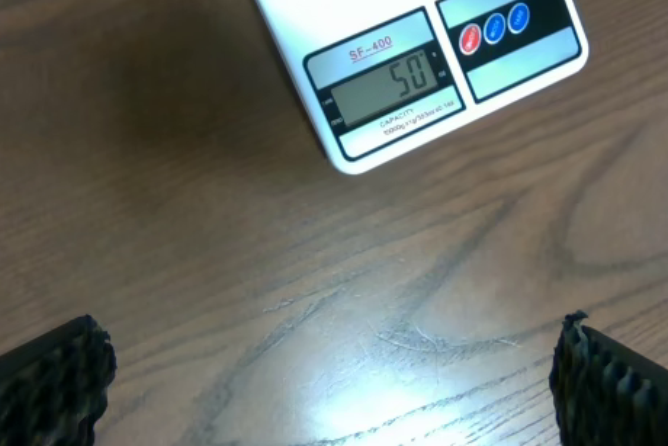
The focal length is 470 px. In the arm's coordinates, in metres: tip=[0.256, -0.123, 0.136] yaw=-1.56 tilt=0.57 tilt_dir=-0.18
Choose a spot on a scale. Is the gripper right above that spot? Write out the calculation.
Scale: at (421, 13)
Going straight down, the gripper lands at: (300, 282)
Gap right in the picture ≈ 0.056 m
Gap up in the picture ≈ 0.131 m
Picture right, in the arm's axes = (cos(yaw), sin(yaw)) = (cos(-1.56), sin(-1.56)) = (0.011, -1.000)
Picture up, in the arm's axes = (-sin(yaw), cos(yaw)) = (1.000, 0.011)
Move = gap right · picture right + gap up · picture up = 0.056 · (0.011, -1.000) + 0.131 · (1.000, 0.011) = (0.132, -0.055) m
Goal = tip + move = (0.256, -0.123) + (0.132, -0.055) = (0.388, -0.178) m
Distance to move = √(0.132² + (-0.055)²) = 0.143 m
Lined up (within 0.02 m)? 0.143 ≥ 0.02, so no
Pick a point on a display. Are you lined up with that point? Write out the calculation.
Display: at (398, 82)
Going straight down, the gripper lands at: (300, 282)
Gap right in the picture ≈ 0.046 m
Gap up in the picture ≈ 0.098 m
Picture right, in the arm's axes = (cos(yaw), sin(yaw)) = (cos(-1.56), sin(-1.56)) = (0.011, -1.000)
Picture up, in the arm's axes = (-sin(yaw), cos(yaw)) = (1.000, 0.011)
Move = gap right · picture right + gap up · picture up = 0.046 · (0.011, -1.000) + 0.098 · (1.000, 0.011) = (0.099, -0.045) m
Goal = tip + move = (0.256, -0.123) + (0.099, -0.045) = (0.355, -0.168) m
Distance to move = √(0.099² + (-0.045)²) = 0.109 m
Lined up (within 0.02 m)? 0.109 ≥ 0.02, so no
